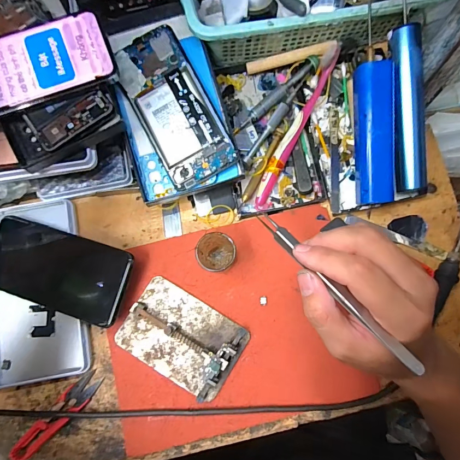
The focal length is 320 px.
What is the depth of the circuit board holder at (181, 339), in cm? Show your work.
Opposite edges: (132, 306), (230, 372)
Actual span across the view ≈ 11.9 cm
Apparent span = √((230 - 132)² + (372 - 306)²) = 118 px
Depth = focal length · actual span / apparent span = 320 · 11.9 / 118 = 32.3 cm
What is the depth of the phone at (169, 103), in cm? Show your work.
Opposite edges: (146, 32), (197, 191)
Actual span across the view ≈ 16.5 cm
Apparent span = √((197 - 146)² + (191 - 32)²) = 167 px
Depth = focal length · actual span / apparent span = 320 · 16.5 / 167 = 31.6 cm
